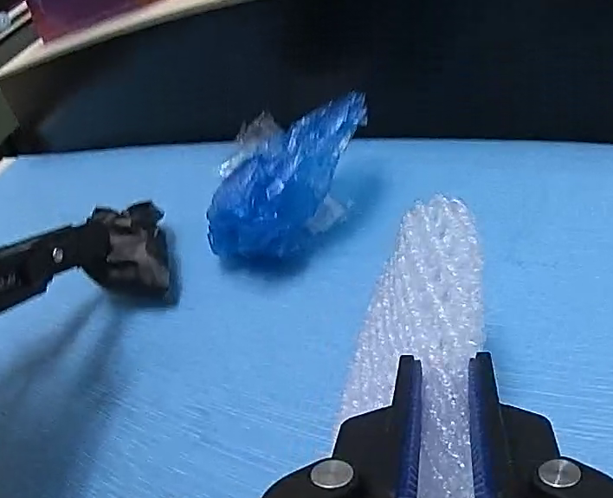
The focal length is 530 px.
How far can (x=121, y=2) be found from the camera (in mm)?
366

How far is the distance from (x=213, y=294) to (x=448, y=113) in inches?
5.84

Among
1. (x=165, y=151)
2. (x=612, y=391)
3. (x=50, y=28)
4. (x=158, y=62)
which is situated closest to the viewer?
(x=612, y=391)

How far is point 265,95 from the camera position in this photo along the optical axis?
313mm

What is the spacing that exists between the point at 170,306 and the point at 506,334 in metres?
0.162

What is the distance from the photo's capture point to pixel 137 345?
0.248 m

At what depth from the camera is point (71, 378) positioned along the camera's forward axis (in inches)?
9.83

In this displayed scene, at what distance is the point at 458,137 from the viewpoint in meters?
0.267

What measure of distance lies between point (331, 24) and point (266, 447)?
201 millimetres

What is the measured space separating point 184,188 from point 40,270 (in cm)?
15.7

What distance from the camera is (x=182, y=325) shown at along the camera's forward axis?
0.246 metres

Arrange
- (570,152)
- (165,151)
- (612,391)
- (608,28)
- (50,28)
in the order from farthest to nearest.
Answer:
(50,28) > (165,151) > (570,152) > (608,28) > (612,391)

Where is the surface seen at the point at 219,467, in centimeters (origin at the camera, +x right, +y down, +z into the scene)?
(-3.6, 7.9, 18.5)

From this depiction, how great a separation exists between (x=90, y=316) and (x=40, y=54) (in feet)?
0.918

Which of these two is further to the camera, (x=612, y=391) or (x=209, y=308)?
(x=209, y=308)

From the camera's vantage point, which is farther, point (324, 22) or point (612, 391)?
point (324, 22)

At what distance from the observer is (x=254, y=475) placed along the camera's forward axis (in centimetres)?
17.7

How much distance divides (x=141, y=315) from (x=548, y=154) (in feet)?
0.714

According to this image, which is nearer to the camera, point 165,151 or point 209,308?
point 209,308

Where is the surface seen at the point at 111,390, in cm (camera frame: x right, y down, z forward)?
(-9.5, 6.4, 23.4)

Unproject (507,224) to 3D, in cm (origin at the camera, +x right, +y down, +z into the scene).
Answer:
(8.5, -1.0, 21.5)

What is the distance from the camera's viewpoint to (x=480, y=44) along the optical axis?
0.225m

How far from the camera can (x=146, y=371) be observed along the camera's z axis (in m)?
0.234
